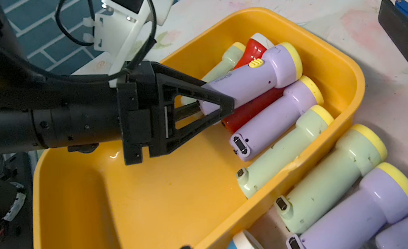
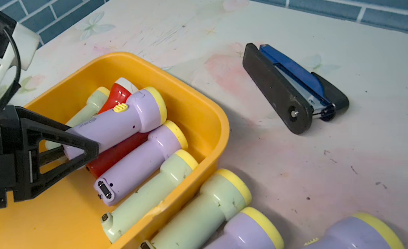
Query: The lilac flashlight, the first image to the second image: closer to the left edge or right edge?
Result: left edge
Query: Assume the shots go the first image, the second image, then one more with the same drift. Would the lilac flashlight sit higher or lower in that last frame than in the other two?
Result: lower
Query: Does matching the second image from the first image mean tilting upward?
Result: yes
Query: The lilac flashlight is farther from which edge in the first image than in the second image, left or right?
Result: left
